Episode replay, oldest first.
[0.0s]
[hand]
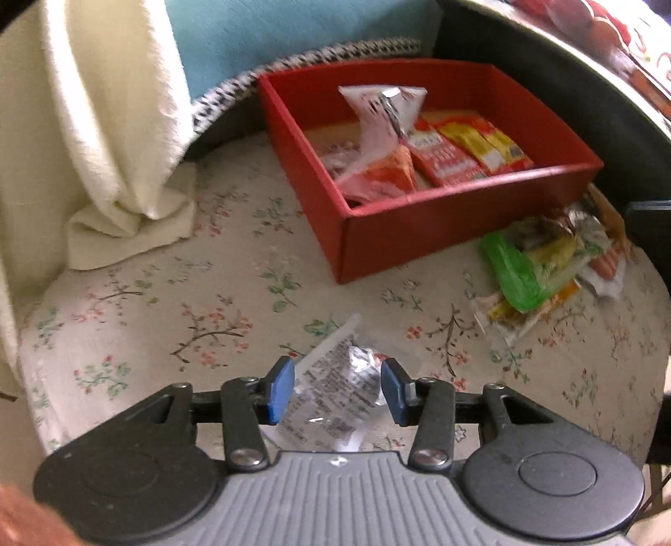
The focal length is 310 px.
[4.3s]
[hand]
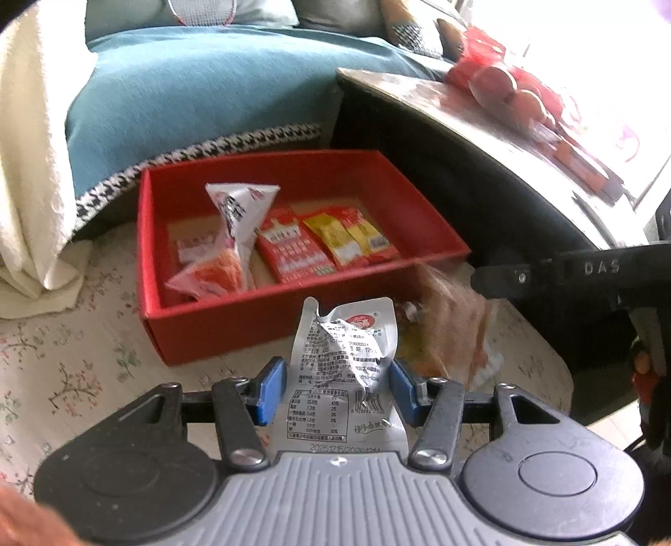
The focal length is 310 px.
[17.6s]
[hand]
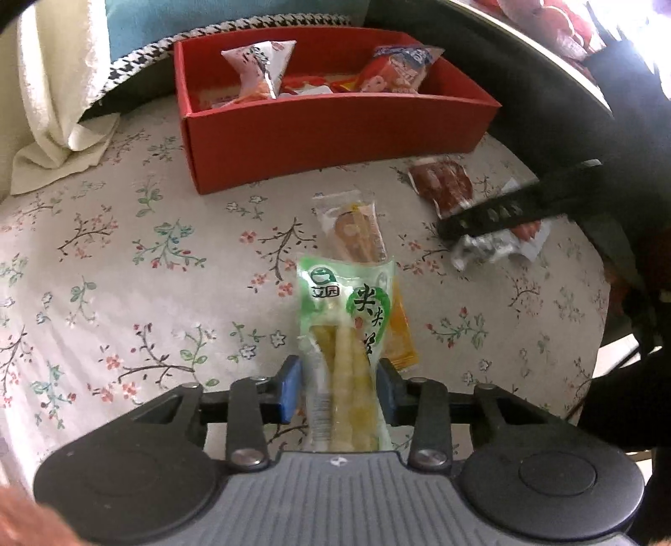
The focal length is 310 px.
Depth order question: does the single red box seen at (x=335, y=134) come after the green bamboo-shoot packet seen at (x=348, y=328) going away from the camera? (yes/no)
yes
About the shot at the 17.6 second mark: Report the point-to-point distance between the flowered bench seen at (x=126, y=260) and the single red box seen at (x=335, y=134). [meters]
0.171 m
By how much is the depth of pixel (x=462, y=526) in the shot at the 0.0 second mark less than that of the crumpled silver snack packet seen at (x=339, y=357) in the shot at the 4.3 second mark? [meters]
0.098 m
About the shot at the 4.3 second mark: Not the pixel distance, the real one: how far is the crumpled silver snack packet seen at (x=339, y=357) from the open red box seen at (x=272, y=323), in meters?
0.106 m
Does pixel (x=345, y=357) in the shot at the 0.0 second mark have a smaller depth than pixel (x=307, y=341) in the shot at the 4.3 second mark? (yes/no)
no
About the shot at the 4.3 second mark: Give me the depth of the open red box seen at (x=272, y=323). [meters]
0.231 m
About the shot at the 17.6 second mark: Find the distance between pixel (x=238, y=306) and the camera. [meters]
0.179 m
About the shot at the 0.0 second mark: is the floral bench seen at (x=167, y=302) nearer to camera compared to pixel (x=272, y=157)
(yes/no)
yes
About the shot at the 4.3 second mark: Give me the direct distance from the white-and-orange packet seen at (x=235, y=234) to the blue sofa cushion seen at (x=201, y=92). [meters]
0.165 m
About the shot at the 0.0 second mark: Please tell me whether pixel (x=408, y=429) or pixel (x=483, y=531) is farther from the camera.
pixel (x=408, y=429)
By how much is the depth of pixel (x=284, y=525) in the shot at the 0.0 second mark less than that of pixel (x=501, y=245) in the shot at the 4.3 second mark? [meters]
0.307 m
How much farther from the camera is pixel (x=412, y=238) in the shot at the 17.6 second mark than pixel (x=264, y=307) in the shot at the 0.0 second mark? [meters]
0.033 m
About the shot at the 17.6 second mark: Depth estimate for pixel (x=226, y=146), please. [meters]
0.179 m
